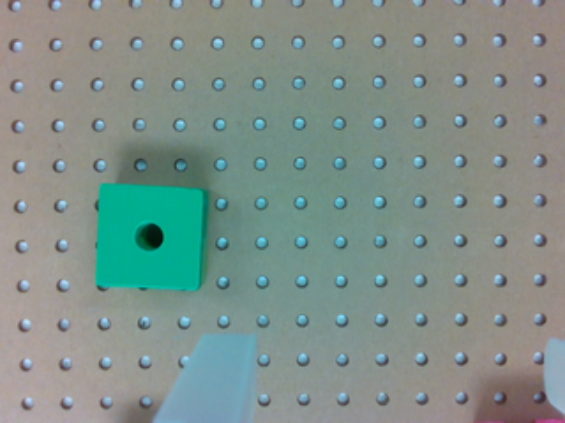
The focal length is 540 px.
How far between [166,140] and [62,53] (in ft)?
0.371

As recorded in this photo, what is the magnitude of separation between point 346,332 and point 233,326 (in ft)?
0.313

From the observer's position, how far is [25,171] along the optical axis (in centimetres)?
45.8

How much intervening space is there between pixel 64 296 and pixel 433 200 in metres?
0.321

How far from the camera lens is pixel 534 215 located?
1.506 feet

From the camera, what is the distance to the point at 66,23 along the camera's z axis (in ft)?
1.505

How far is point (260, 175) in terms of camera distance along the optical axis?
1.499 feet

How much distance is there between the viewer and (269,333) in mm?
458

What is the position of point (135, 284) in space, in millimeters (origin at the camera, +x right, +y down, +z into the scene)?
(-114, 57, 418)

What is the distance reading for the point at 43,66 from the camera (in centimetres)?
45.8

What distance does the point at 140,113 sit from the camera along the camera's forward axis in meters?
0.457

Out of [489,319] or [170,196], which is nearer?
[170,196]

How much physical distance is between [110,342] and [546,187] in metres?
0.389

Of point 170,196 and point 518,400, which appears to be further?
point 518,400

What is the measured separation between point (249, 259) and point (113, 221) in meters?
0.114

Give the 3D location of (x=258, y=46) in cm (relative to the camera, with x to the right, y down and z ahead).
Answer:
(-2.1, -13.9, 45.9)

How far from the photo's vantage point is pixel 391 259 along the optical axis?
1.501ft

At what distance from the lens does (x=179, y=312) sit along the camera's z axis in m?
0.458

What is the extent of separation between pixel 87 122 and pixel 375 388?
0.330m

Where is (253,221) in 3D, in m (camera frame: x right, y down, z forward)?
(-0.026, 0.009, 0.457)

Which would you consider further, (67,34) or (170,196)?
(67,34)
